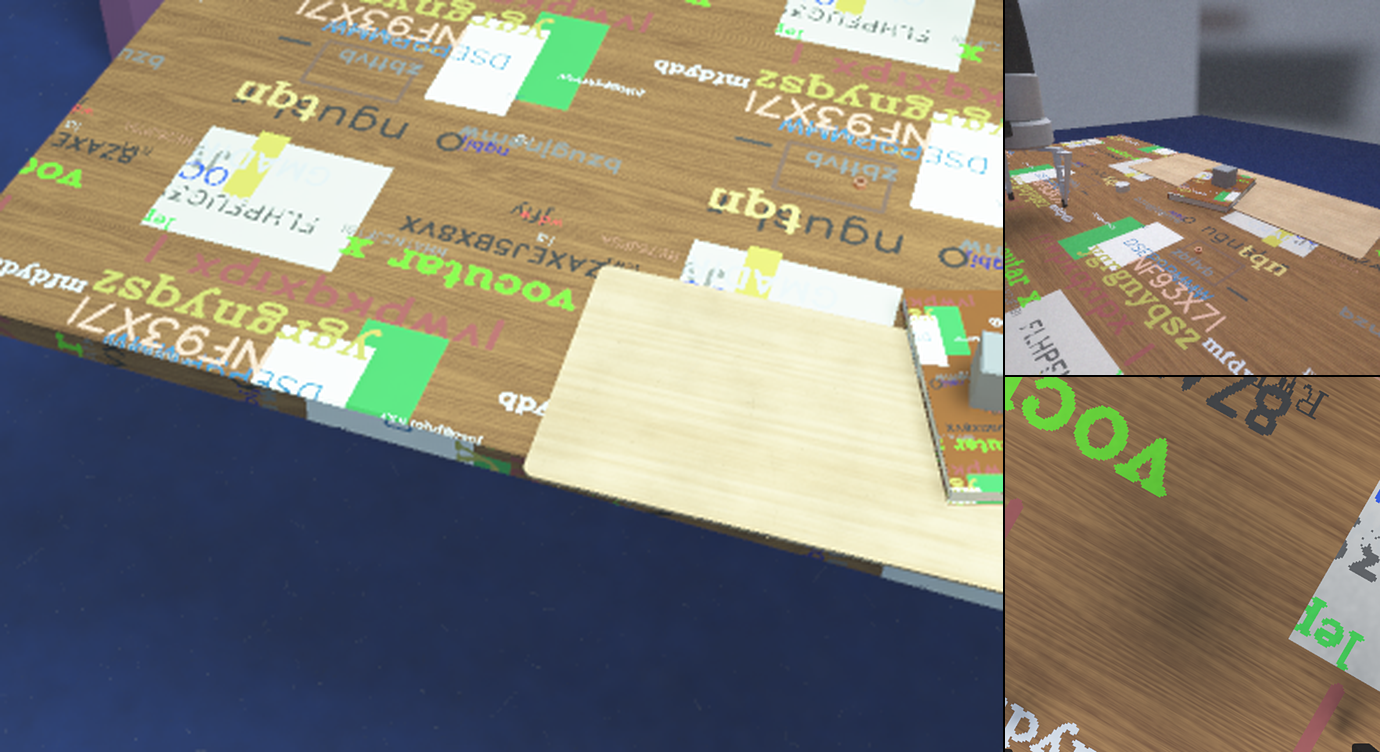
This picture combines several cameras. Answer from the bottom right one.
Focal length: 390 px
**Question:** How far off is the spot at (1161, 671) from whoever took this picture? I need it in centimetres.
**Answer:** Estimated at 13.9 centimetres.

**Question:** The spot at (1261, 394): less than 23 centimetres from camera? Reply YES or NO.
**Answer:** YES.

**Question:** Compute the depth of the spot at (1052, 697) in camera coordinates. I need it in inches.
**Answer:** 5.4 inches or so.

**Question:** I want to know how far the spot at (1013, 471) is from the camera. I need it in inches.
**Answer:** Looks like 5.4 inches.

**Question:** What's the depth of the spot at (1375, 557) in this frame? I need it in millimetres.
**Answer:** About 145 millimetres.

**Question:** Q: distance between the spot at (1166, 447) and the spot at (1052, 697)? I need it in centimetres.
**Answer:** Close to 9.8 centimetres.

